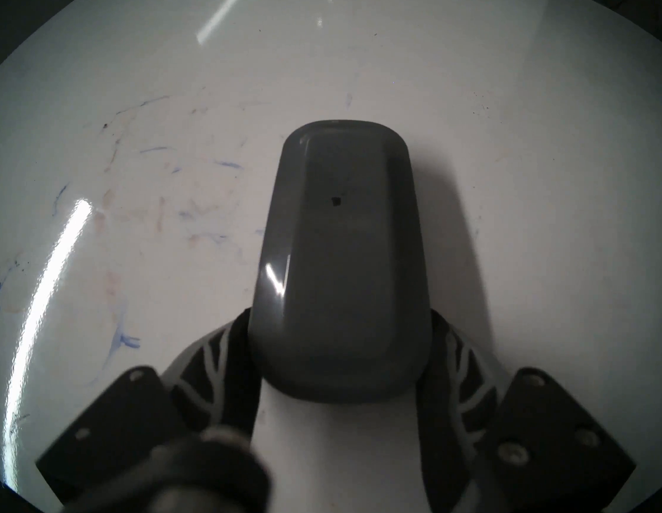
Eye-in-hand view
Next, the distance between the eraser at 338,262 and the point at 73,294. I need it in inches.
I get 5.2 inches.

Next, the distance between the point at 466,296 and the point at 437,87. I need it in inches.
I get 6.1 inches.

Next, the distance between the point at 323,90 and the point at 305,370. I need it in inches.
I get 7.2 inches.

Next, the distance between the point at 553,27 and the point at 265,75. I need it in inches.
I get 13.9 inches.

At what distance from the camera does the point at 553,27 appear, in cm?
It's 26.3 centimeters away.

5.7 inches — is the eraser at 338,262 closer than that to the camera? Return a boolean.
true

